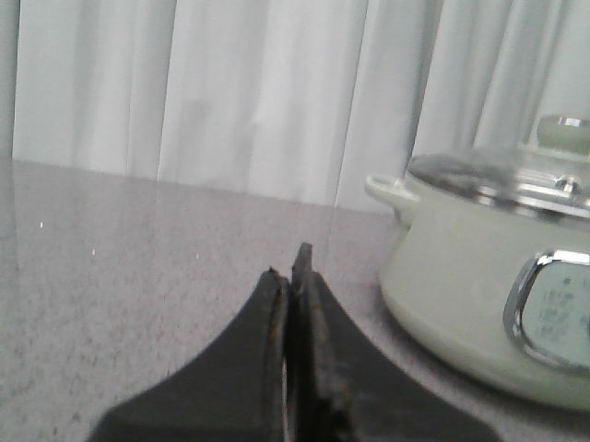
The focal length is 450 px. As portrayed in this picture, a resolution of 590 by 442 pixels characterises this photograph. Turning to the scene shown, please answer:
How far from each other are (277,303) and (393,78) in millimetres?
694

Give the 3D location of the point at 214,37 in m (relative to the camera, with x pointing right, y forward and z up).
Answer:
(-0.131, 0.728, 0.262)

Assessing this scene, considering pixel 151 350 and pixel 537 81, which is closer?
pixel 151 350

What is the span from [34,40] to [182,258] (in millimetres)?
499

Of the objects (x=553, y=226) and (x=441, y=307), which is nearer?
(x=553, y=226)

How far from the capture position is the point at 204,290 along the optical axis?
41.7cm

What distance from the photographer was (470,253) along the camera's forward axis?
31.3cm

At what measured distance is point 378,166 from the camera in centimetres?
78.3

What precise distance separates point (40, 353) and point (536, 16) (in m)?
0.793

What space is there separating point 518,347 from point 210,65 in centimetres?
61.3

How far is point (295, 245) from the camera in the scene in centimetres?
57.6

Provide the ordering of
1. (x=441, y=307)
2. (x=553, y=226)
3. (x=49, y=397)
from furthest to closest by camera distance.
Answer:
(x=441, y=307), (x=553, y=226), (x=49, y=397)

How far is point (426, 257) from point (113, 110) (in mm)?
612

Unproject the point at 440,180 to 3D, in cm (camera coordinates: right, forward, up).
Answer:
(10.8, 33.9, 1.5)

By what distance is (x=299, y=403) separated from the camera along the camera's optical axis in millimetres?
88

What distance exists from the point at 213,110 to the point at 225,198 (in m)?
0.148

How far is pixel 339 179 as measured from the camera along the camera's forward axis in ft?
2.595

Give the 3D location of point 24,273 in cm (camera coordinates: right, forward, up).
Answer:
(-23.9, 40.1, -6.4)

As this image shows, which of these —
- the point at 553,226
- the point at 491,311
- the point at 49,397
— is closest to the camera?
the point at 49,397

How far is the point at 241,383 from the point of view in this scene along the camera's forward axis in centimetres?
6.7

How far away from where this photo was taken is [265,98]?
759 mm

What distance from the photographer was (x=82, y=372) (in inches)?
11.20

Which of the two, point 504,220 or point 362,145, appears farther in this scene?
point 362,145
